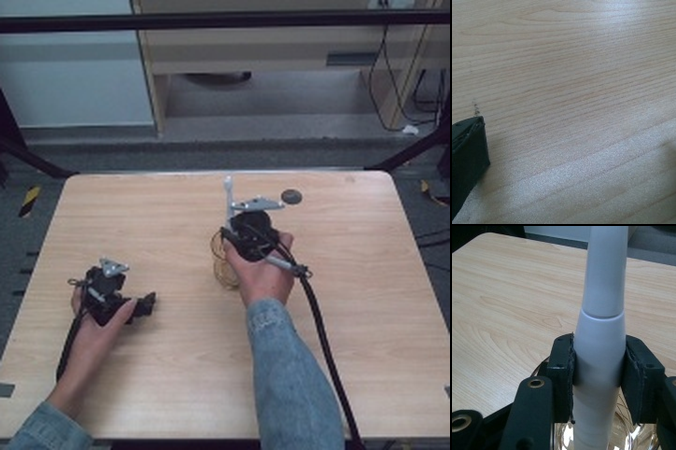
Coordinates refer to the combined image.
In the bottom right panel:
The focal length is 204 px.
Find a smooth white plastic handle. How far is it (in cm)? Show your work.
Location: (600, 319)
Opposite edges: (574, 337), (625, 338)
Span in the image = √((625 − 574)² + (338 − 337)²) = 51 px
Real span ≈ 2.1 cm
Distance from the camera = focal length × real span / span in the image = 204 × 2.1 / 51 = 8.4 cm
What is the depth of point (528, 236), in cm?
144.1
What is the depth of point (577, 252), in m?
0.380
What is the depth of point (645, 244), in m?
1.369
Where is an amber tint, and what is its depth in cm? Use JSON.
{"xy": [624, 431], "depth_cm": 18.4}
